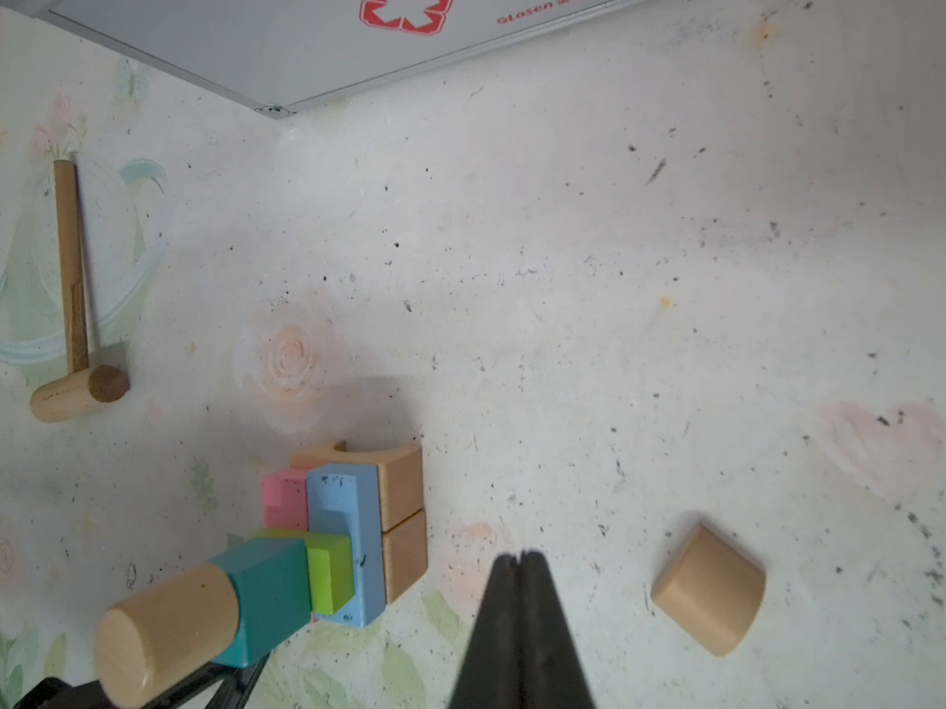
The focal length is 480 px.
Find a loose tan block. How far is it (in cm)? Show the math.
Position in the image: (708, 589)
Edges: (681, 627), (742, 552)
Span in the image = √((742 − 681)² + (627 − 552)²) = 97 px
Real span ≈ 3.4 cm
Distance = focal length × real span / span in the image = 480 × 3.4 / 97 = 16.8 cm
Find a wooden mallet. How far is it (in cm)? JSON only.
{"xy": [70, 328], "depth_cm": 34.4}
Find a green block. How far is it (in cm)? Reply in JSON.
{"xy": [330, 569], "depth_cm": 19.2}
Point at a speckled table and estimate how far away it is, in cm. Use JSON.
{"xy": [662, 262], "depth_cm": 19.6}
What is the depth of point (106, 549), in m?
0.353
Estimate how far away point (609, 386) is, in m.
0.205
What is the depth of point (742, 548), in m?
0.184
